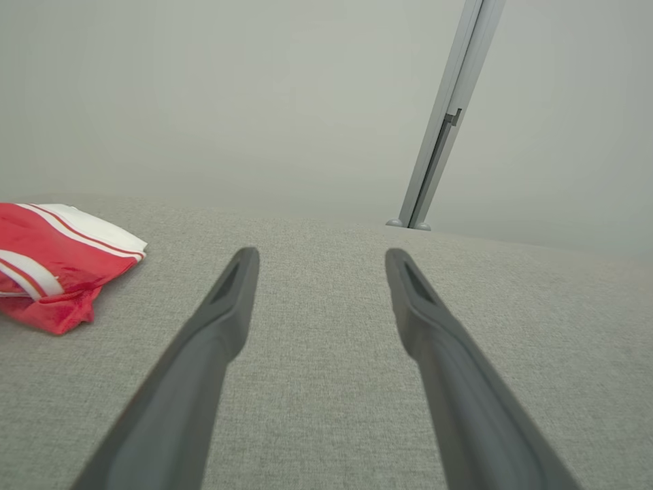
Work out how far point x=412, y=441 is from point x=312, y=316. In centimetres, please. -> 11.6
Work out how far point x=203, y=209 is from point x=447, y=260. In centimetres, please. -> 31.3
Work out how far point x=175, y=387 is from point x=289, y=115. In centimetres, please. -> 65.5
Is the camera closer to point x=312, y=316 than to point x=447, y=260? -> yes
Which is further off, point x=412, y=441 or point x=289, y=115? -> point x=289, y=115
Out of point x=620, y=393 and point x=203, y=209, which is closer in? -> point x=620, y=393
